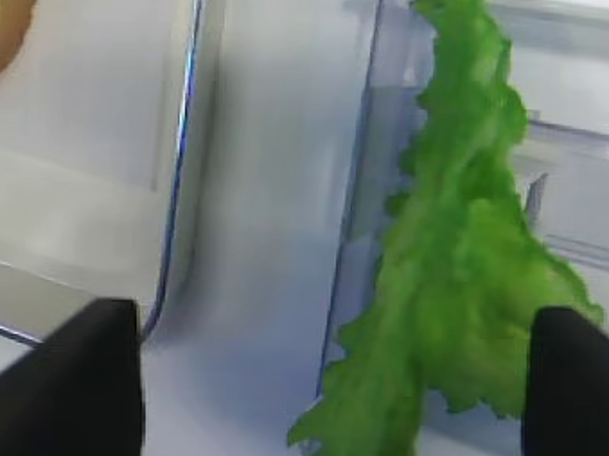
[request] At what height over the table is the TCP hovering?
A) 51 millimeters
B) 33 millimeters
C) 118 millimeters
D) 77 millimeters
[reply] C
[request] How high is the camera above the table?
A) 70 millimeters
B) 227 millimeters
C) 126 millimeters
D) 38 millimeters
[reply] B
